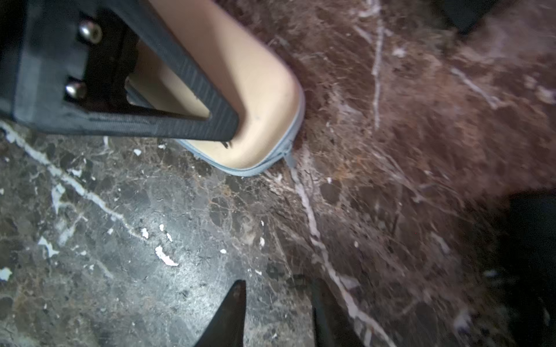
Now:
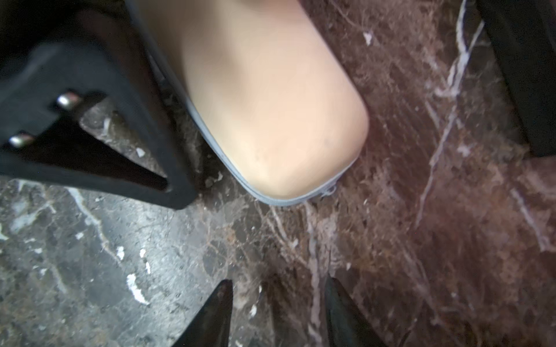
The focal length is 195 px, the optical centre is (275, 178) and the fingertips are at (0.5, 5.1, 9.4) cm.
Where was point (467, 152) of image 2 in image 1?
[402, 52]
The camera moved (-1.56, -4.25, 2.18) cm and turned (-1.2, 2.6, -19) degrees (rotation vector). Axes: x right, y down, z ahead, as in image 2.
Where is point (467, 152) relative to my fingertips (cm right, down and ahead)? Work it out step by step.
In image 1: (402, 52)
Lens distortion: small, but non-square pixels can throw off triangulation
Depth ≈ 13.8 cm
Right of the camera = (x - centre x) · depth / focal length = (467 - 275) · 13.8 / 195 = 13.6 cm
Down from the camera = (y - centre y) · depth / focal length = (152 - 178) · 13.8 / 195 = -1.8 cm
From the fingertips = (right, down, depth) - fingertips = (13.6, -1.8, 13.8) - (0.5, 5.1, 9.4) = (13.1, -6.9, 4.4) cm
Between the fingers? no
